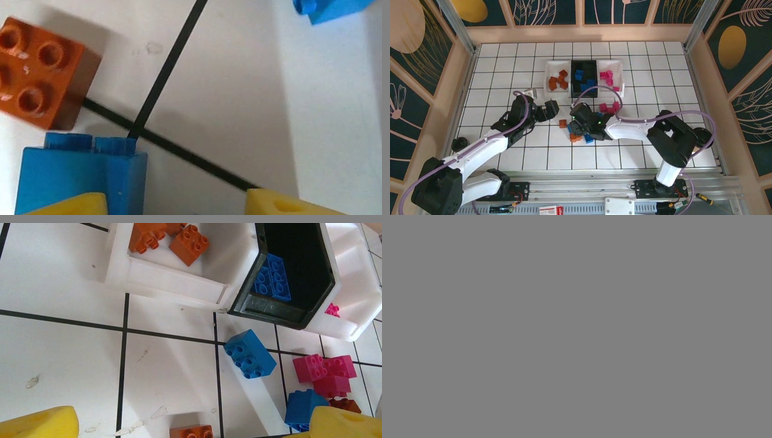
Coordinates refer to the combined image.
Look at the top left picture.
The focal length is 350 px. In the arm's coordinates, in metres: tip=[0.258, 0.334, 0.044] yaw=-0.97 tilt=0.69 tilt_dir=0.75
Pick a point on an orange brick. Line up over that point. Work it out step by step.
Orange brick: at (36, 73)
Spot straight below the gripper: (185, 196)
Offset right in the picture ≈ -0.047 m
Offset up in the picture ≈ 0.042 m
Picture right, in the arm's axes = (cos(yaw), sin(yaw)) = (cos(-0.97), sin(-0.97)) = (0.565, -0.825)
Picture up, in the arm's axes = (-sin(yaw), cos(yaw)) = (0.825, 0.565)
Move = offset right × picture right + offset up × picture up = -0.047 × (0.565, -0.825) + 0.042 × (0.825, 0.565) = (0.008, 0.063) m
New position = tip + move = (0.258, 0.334) + (0.008, 0.063) = (0.266, 0.397) m
Distance to move = √(0.008² + 0.063²) = 0.064 m
Lined up to begin with (within 0.02 m)? 0.064 ≥ 0.02, so no
